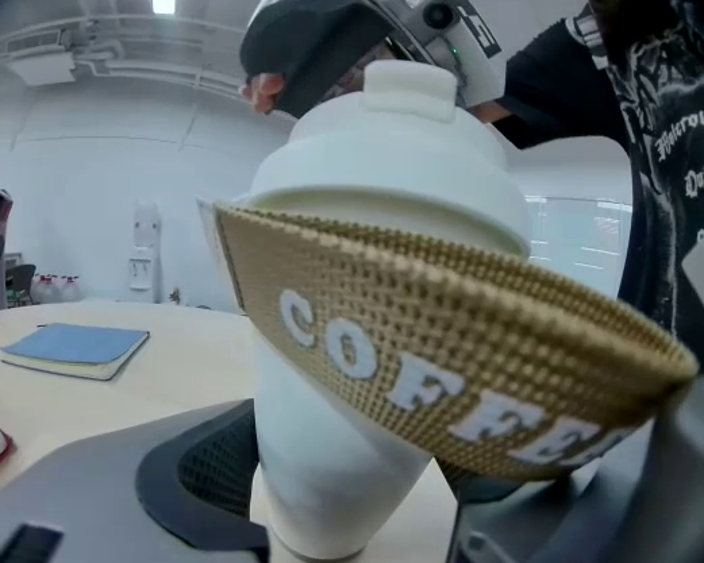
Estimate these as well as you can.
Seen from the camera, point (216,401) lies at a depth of 17 cm.
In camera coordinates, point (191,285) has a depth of 210 cm.
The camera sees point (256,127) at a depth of 233 cm.
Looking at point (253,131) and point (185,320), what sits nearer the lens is point (185,320).
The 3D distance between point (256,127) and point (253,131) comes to 8 cm.
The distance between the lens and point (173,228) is 192 cm.
